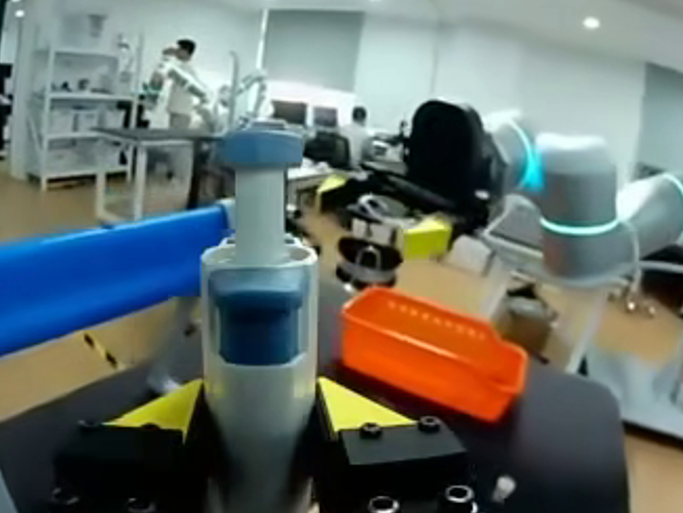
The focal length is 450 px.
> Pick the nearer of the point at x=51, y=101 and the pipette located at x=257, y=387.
The pipette located at x=257, y=387
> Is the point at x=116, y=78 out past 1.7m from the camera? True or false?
True
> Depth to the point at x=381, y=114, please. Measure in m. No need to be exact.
About 5.5m
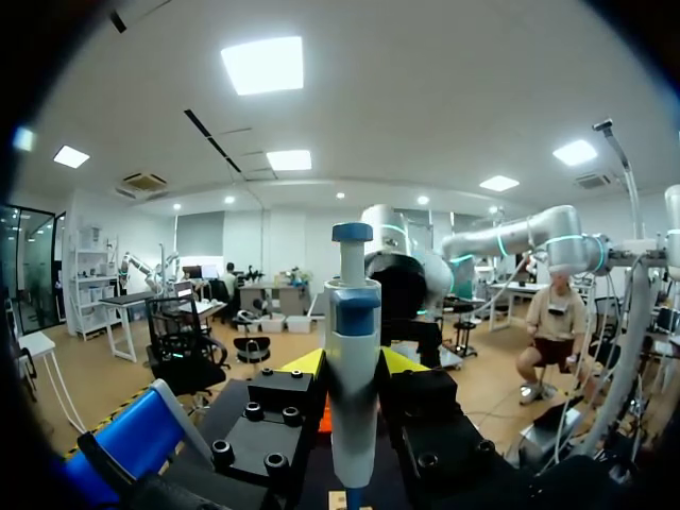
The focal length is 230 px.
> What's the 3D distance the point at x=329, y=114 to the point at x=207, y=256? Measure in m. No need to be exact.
About 4.7m
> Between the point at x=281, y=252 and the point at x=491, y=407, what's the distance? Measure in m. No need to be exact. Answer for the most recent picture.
About 4.9m
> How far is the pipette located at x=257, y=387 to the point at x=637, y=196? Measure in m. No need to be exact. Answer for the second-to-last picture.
About 0.6m
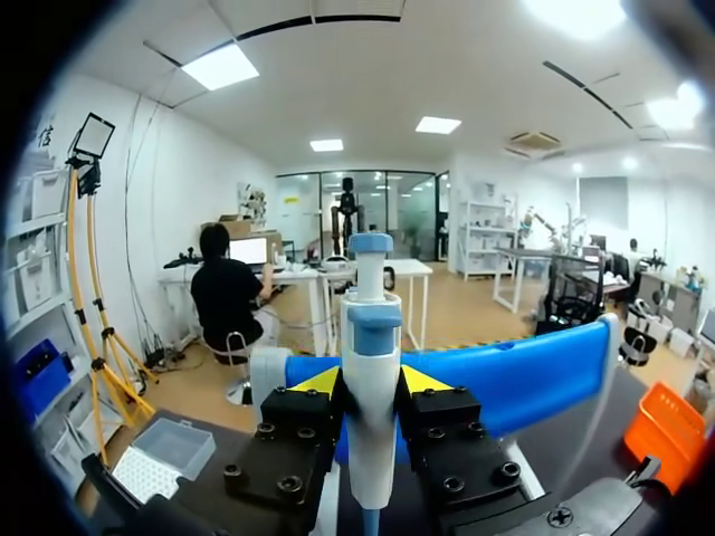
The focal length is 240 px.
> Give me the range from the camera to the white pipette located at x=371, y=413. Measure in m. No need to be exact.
About 0.1m
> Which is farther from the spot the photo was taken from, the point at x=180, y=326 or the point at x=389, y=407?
The point at x=180, y=326
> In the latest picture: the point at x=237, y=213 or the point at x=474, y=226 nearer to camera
The point at x=237, y=213
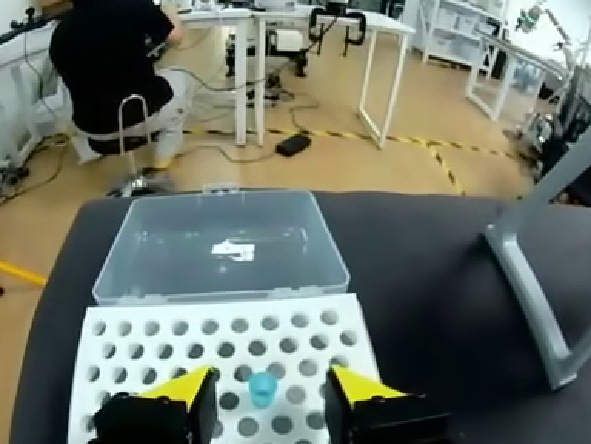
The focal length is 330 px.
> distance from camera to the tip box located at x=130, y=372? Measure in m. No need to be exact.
About 0.1m
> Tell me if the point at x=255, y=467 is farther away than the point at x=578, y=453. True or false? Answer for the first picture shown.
False
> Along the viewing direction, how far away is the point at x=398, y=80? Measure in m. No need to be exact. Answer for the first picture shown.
About 5.3m
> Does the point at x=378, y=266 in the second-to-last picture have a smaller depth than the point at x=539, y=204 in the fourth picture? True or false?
True
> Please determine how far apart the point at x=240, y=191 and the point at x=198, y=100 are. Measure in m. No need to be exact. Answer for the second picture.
About 2.6m
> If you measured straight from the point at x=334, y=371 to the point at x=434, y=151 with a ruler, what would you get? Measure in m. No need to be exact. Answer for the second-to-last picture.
About 5.1m
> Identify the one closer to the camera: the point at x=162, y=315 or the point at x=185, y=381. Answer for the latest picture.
The point at x=185, y=381
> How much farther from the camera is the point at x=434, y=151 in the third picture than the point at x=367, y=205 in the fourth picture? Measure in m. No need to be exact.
3.9m
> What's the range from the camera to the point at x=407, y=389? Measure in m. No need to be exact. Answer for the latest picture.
About 0.2m
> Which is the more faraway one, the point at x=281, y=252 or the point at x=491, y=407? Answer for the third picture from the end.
The point at x=281, y=252
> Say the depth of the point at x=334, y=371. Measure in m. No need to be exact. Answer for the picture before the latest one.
About 0.1m
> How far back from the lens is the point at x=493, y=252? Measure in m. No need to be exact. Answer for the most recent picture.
About 0.3m
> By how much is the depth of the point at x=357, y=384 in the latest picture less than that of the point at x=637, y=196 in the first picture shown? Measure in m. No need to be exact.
0.4m
